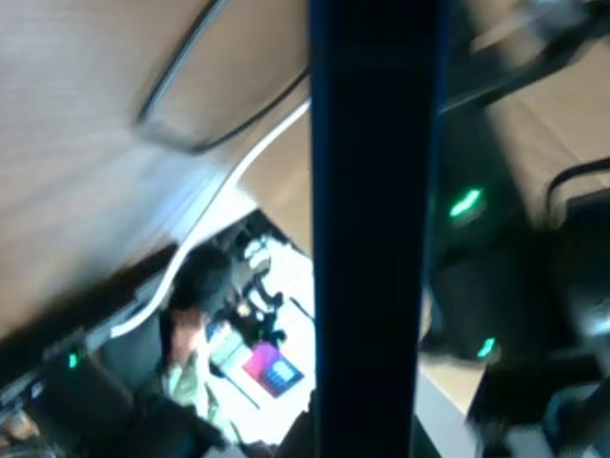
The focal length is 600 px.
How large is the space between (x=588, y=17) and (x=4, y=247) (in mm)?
279

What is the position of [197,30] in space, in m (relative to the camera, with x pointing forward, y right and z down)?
(0.271, -0.047, -0.088)

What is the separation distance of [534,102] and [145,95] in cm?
68.0

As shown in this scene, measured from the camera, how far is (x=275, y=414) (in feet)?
10.556

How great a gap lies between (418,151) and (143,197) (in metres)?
0.392

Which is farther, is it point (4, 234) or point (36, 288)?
point (36, 288)

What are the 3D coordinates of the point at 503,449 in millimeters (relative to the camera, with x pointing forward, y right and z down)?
(234, 80, 89)

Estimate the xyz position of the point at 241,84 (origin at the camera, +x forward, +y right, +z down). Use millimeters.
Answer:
(388, -39, -92)

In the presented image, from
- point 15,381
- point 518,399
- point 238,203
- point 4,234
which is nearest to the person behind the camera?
point 518,399

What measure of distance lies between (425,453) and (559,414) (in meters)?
0.184

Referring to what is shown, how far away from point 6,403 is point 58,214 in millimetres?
186

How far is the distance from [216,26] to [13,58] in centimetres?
11.4

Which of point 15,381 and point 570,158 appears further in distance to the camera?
point 570,158

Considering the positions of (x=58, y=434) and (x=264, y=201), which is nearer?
(x=58, y=434)

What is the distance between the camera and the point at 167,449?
441 millimetres

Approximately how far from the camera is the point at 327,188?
0.052 meters

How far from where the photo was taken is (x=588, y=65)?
78.6cm

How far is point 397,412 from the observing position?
0.060 meters

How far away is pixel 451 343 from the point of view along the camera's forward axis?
239 millimetres

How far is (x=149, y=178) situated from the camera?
0.395 meters

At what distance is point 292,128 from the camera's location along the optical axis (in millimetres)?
660

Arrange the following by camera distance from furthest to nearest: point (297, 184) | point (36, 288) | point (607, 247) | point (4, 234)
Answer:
point (297, 184)
point (36, 288)
point (4, 234)
point (607, 247)

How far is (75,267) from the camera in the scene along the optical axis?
0.430 meters
